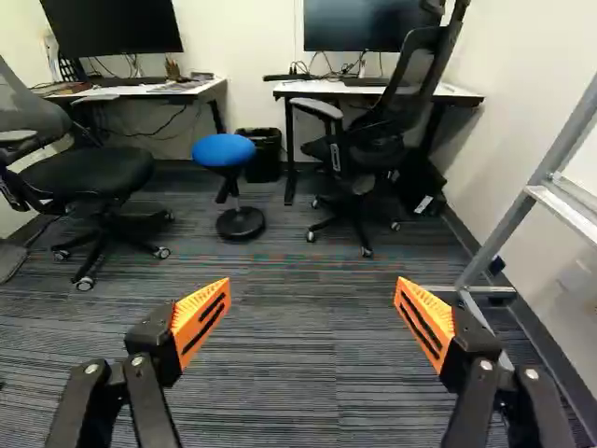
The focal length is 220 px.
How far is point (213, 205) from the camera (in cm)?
173.7
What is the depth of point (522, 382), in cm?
9.4
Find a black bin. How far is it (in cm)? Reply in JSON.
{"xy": [264, 154], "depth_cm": 183.2}
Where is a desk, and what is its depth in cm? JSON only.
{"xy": [307, 89], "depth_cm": 133.2}
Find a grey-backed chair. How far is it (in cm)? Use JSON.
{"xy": [89, 175], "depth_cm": 98.0}
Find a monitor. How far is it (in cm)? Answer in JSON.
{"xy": [359, 26], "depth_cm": 136.2}
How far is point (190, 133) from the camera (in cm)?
198.9
